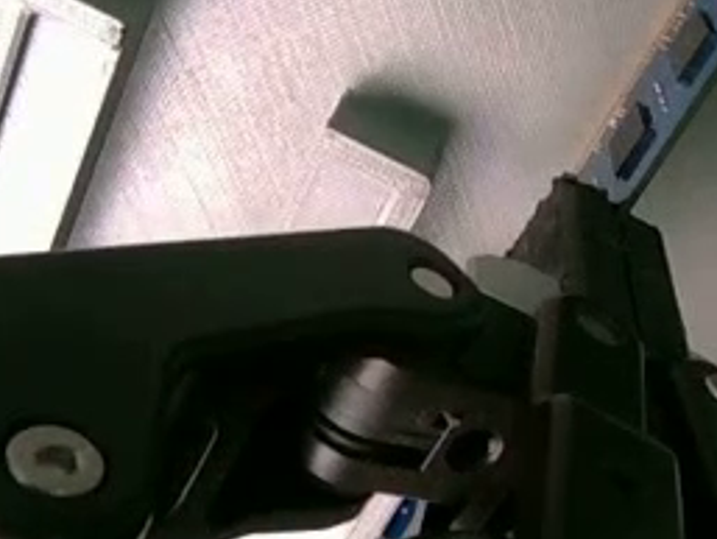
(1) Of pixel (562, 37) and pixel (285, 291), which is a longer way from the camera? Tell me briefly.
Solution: Between pixel (562, 37) and pixel (285, 291), the more distant from the lens is pixel (562, 37).
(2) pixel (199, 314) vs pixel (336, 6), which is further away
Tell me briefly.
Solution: When pixel (199, 314) and pixel (336, 6) are compared by camera distance, the farther is pixel (336, 6).
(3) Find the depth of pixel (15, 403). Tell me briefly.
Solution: Along the camera's viewing axis, pixel (15, 403) is 8.0 cm out.
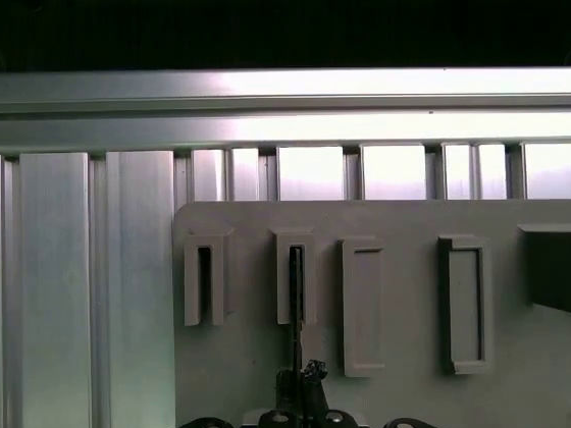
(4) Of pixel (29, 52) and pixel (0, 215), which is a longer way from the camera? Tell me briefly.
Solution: Between pixel (29, 52) and pixel (0, 215), the more distant from the lens is pixel (29, 52).
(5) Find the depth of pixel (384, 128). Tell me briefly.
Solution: Along the camera's viewing axis, pixel (384, 128) is 19.3 cm out.
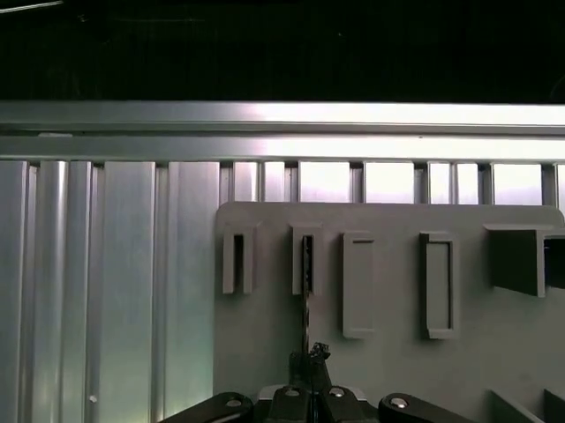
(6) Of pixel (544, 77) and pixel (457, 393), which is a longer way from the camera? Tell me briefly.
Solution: Between pixel (544, 77) and pixel (457, 393), the more distant from the lens is pixel (544, 77).
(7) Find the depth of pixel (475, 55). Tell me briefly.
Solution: Along the camera's viewing axis, pixel (475, 55) is 93.7 cm out.
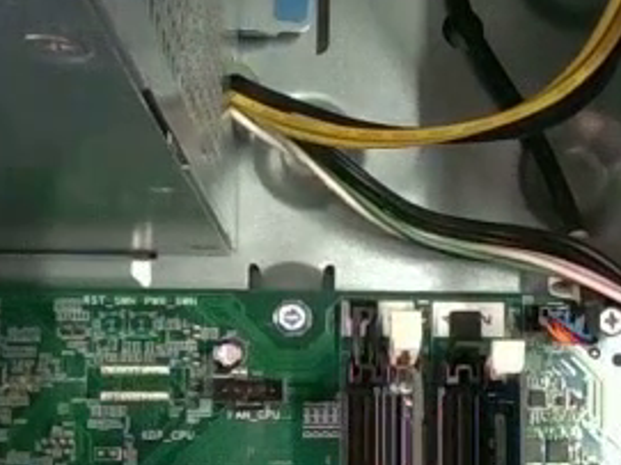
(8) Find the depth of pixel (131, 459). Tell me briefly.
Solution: Along the camera's viewing axis, pixel (131, 459) is 19.8 cm out.
